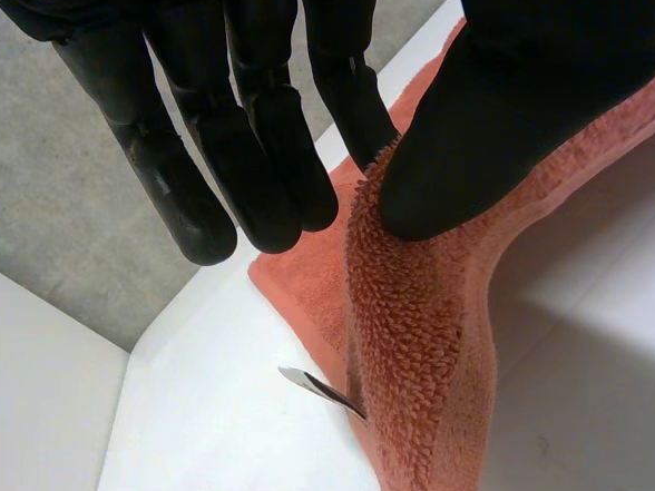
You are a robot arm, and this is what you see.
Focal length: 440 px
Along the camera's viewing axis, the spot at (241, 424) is 11.1 in out.
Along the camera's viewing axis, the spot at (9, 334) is 19.5 in out.
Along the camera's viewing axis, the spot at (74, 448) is 16.8 in out.
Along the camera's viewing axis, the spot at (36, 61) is 21.4 in out.
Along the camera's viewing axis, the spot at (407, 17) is 26.2 in out.
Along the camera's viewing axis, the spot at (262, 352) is 12.9 in out.
